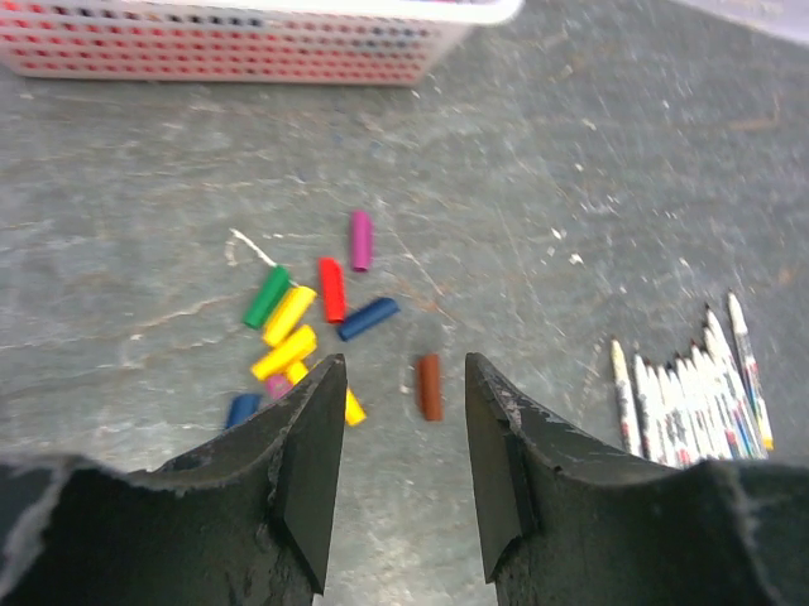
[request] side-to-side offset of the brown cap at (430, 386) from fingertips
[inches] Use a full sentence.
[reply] Laterally, the brown cap at (430, 386) lies away from the gripper tips by 0.6 inches to the right.
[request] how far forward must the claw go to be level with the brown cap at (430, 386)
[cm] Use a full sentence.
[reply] Only counting the approach direction, the brown cap at (430, 386) is forward of the fingertip plane by 7.6 centimetres.
